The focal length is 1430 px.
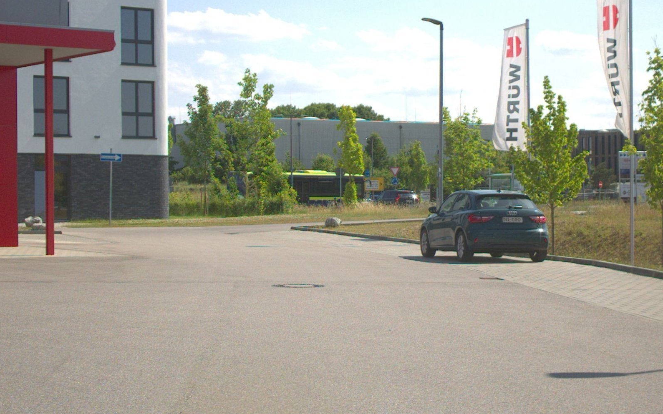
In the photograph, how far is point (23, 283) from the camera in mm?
20724

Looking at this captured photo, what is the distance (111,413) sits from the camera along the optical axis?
937cm

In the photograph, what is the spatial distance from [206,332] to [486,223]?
546 inches

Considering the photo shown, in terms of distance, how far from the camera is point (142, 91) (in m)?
62.8

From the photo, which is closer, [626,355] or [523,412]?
[523,412]

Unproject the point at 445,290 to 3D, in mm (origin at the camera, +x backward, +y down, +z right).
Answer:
(-19975, 1162, 1595)

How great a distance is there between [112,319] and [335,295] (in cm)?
421

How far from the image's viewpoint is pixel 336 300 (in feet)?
59.8

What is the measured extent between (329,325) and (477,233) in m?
12.9

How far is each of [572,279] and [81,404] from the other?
1401cm

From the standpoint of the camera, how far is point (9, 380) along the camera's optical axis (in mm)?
10890

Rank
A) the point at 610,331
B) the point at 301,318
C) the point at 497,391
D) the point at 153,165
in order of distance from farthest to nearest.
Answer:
the point at 153,165
the point at 301,318
the point at 610,331
the point at 497,391

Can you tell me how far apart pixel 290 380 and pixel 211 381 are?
1.97 feet

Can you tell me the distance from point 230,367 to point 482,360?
6.95 ft

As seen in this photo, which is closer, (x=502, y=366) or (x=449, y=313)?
(x=502, y=366)

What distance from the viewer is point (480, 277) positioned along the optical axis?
22.5 m

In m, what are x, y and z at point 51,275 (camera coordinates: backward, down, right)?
(-21.97, 1.04, -4.30)

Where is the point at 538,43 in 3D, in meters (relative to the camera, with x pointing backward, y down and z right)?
(-44.28, -5.04, 6.41)

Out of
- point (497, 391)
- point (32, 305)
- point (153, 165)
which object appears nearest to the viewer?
point (497, 391)

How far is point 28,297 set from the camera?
726 inches

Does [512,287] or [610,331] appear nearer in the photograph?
[610,331]

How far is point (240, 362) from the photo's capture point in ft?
39.8

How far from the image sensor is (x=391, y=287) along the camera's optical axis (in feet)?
67.3
